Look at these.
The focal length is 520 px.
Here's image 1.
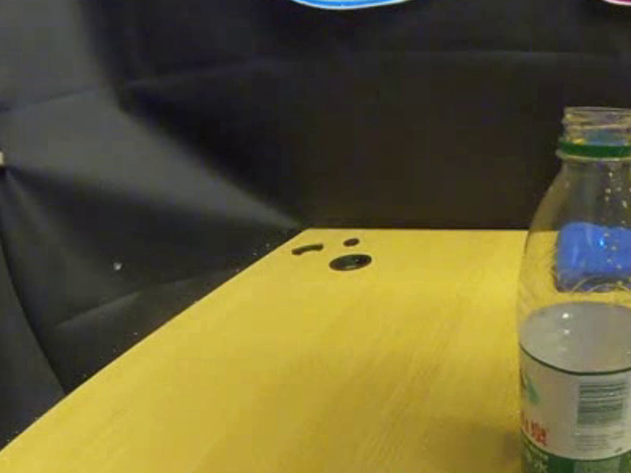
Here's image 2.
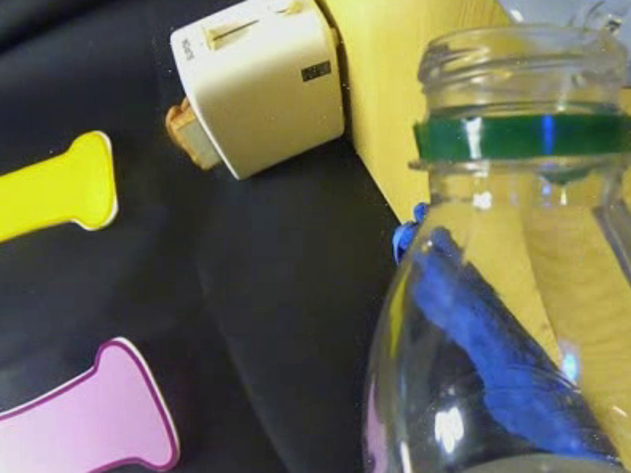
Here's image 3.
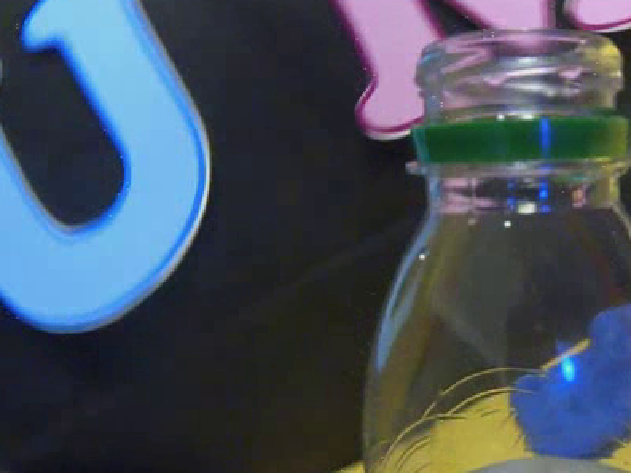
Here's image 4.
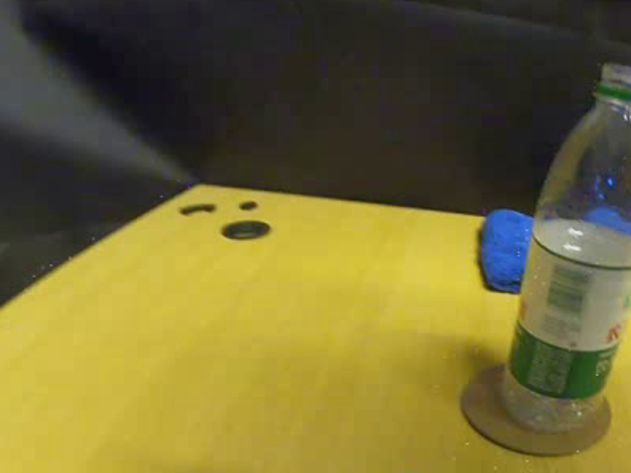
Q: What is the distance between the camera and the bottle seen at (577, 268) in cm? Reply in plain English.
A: 21.8 centimetres or so.
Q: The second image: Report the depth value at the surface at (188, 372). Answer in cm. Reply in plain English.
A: Maybe 49.1 centimetres.
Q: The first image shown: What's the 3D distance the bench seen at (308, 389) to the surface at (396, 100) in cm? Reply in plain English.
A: I get 39.4 centimetres.
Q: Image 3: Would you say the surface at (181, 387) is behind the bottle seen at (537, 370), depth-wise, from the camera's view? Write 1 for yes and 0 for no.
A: 1
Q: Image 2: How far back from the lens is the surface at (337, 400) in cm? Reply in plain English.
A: About 46.2 centimetres from the camera.
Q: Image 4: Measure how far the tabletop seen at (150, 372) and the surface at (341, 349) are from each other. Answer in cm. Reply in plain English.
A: Roughly 15.9 centimetres in a straight line.
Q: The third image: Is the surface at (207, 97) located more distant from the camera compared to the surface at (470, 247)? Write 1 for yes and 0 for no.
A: 1
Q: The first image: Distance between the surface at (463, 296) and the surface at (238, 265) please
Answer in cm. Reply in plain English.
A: approx 40.7 centimetres
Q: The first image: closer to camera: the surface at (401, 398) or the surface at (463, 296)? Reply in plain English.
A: Pretty sure it's the surface at (401, 398).
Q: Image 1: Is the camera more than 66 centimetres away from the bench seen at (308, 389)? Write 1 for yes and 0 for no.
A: 0
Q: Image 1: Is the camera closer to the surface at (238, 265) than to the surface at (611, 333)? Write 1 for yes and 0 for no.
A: 0
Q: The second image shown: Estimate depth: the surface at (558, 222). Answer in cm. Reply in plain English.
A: The depth is 6.6 centimetres.
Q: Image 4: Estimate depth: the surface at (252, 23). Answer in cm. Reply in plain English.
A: The camera is 57.0 centimetres from the surface at (252, 23).
